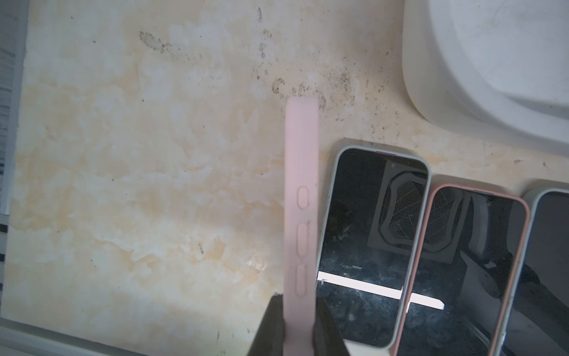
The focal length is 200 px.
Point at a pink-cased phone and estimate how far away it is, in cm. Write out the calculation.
Pixel: (301, 116)
Endpoints: (284, 226), (317, 226)
Size in the image = 317 - 284 = 33 px
Physical size ≈ 1.1 cm
Depth = focal length · physical size / size in the image = 200 · 1.1 / 33 = 6.7 cm
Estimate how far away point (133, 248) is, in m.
0.18
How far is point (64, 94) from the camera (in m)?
0.17
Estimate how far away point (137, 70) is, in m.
0.17
